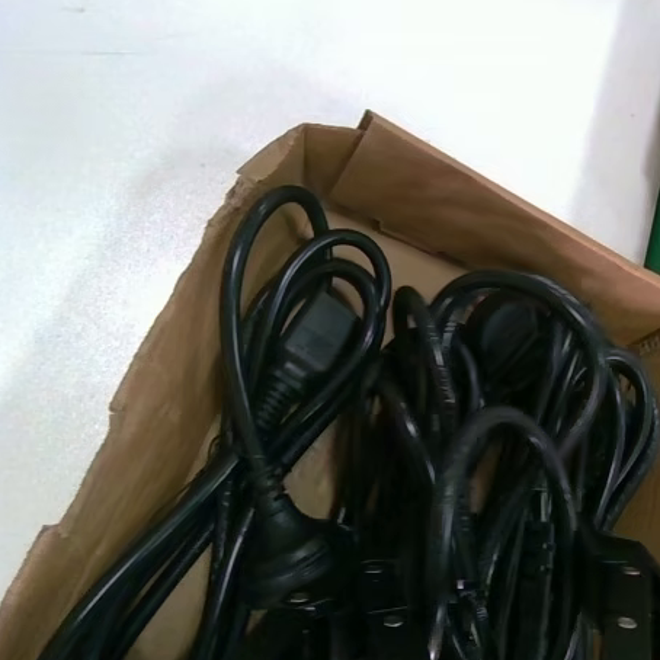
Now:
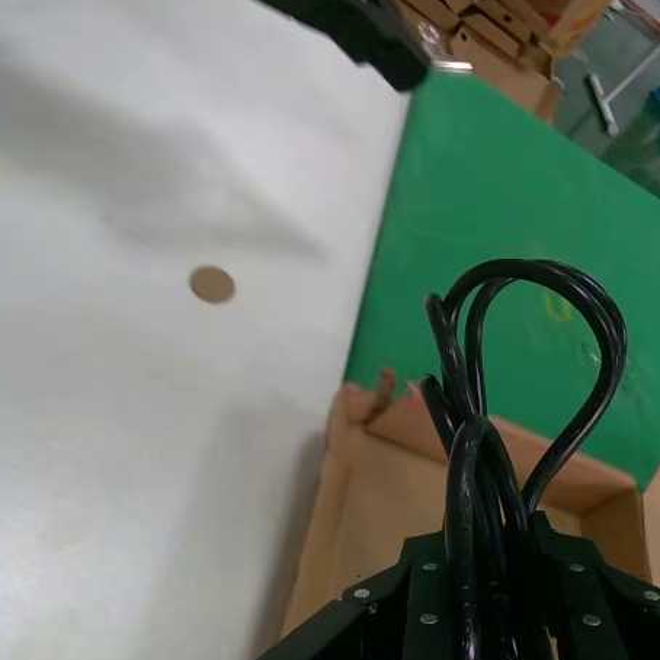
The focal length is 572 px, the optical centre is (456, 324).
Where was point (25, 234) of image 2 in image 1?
out of view
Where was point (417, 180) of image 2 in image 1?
out of view
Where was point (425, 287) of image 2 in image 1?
out of view
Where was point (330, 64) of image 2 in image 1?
out of view
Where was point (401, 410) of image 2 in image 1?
out of view
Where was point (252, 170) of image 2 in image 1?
out of view
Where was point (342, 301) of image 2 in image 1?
out of view
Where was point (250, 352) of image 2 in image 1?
out of view
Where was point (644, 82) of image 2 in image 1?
out of view
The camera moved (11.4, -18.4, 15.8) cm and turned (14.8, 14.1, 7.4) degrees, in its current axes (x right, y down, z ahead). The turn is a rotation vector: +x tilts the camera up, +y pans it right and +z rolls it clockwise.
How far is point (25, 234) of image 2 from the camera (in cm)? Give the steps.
Same point in image 1: out of view, so can't triangulate
Estimated depth ≈ 29.0 cm
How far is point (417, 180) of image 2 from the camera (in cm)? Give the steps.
Same point in image 1: out of view, so can't triangulate
Estimated depth ≈ 49.7 cm
